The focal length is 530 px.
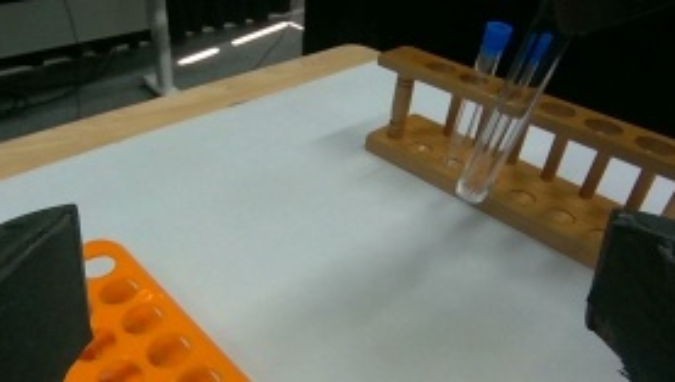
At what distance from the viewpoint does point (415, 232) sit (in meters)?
0.375

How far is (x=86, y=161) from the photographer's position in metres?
0.410

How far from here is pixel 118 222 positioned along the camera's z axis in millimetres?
353

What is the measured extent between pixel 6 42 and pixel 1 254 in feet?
5.841

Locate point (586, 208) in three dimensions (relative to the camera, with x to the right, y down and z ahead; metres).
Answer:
(0.176, 0.013, 0.394)

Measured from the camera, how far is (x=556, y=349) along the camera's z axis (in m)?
0.301

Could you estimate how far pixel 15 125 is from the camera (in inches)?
64.99

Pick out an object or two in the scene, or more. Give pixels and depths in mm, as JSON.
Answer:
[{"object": "wooden tube rack", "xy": [564, 176], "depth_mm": 453}]

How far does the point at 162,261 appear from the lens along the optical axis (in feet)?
1.071

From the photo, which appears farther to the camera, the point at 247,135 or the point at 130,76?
the point at 130,76

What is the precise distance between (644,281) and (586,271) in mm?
306

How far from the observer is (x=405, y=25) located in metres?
1.393

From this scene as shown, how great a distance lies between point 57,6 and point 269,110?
1392 millimetres

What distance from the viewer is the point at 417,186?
1.393ft

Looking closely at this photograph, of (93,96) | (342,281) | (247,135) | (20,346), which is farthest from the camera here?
(93,96)

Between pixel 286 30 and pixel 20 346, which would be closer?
pixel 20 346

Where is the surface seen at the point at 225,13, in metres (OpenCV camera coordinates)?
(-0.538, -0.849, 2.514)

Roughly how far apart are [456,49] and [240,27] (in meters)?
1.604
